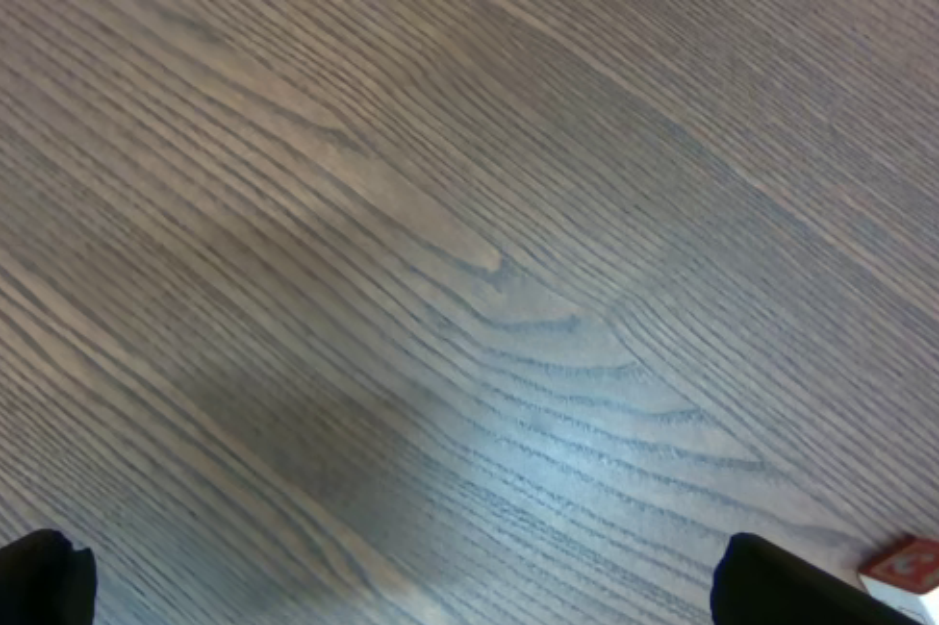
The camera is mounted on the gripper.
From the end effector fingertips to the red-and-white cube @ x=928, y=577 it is 24.1 cm.
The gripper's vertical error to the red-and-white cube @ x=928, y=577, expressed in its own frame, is 10.1 cm down.
